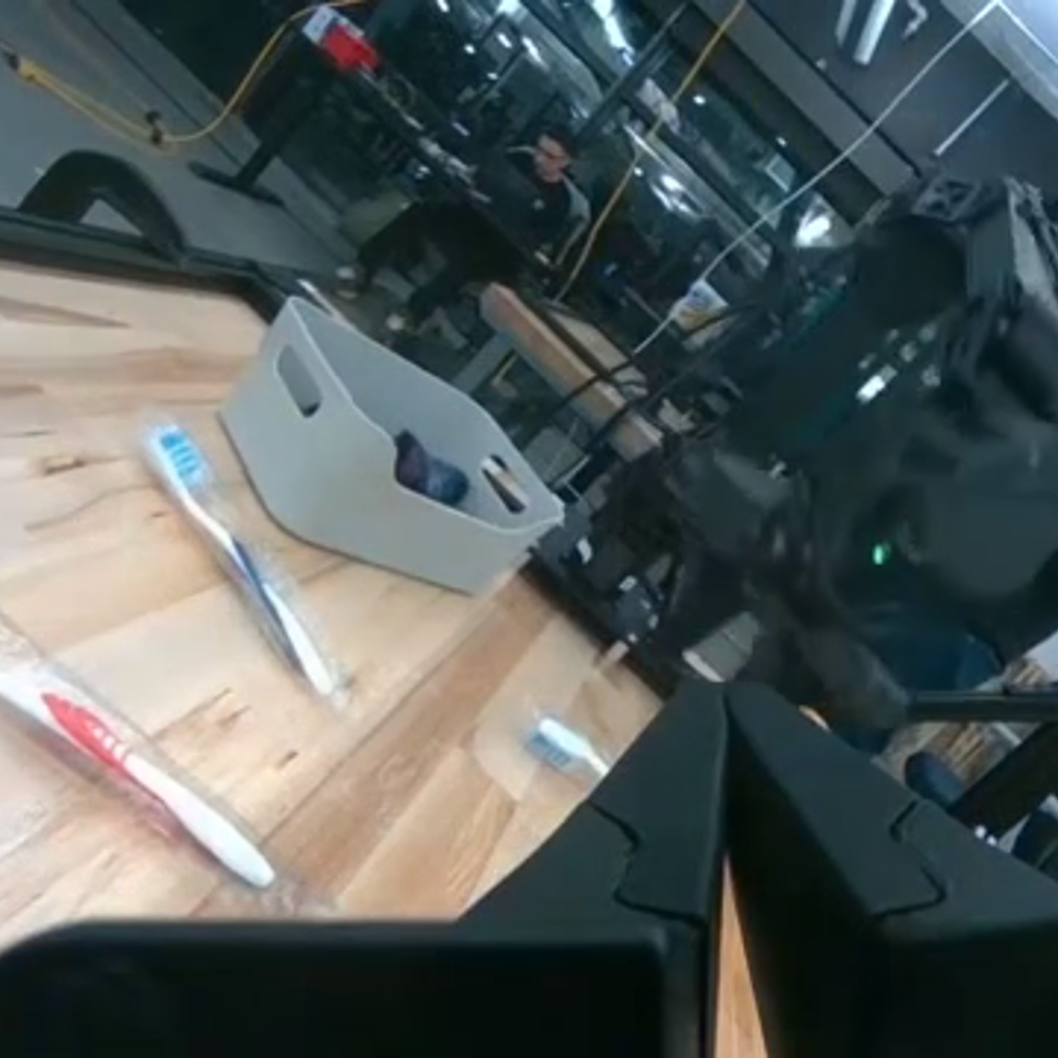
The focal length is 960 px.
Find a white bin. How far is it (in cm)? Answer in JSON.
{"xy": [330, 395], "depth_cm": 51.5}
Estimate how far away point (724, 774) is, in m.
0.08
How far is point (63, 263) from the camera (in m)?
0.57
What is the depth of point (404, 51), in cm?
443.1
